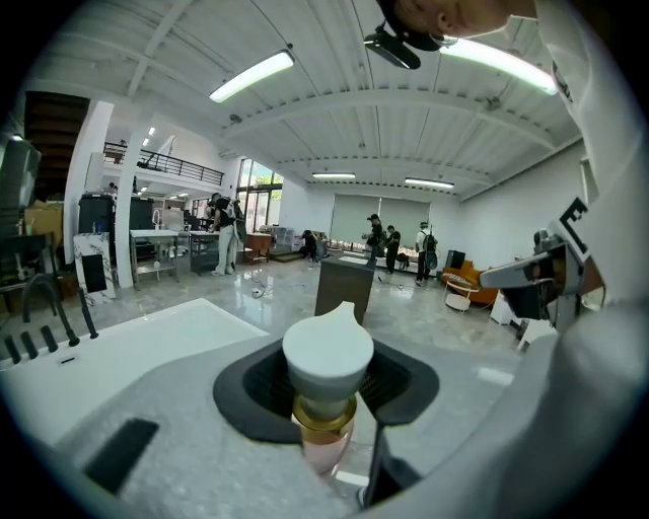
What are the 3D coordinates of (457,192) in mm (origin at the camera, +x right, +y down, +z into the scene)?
(4169, -1971, 3683)

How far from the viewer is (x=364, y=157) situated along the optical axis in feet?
10.357

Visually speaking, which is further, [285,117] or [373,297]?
[373,297]

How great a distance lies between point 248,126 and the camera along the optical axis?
1.951 meters

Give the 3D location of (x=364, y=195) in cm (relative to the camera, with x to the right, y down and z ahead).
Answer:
(127.7, -192.2, 463.5)

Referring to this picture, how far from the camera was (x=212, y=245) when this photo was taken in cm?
271.3

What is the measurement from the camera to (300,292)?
2.420m

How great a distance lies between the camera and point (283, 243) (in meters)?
5.488

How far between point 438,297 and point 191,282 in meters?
4.702

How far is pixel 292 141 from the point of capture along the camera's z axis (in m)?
2.812

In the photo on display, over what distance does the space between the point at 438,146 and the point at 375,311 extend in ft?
10.273

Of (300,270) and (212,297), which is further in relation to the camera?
(300,270)

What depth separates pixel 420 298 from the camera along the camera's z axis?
266.7 cm

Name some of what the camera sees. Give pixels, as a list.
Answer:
- bottle (328, 358)

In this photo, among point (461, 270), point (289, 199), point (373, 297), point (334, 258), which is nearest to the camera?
point (334, 258)

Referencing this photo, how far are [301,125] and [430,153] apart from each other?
255.7cm

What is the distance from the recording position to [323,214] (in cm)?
501.6

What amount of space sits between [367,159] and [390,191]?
169.4 centimetres
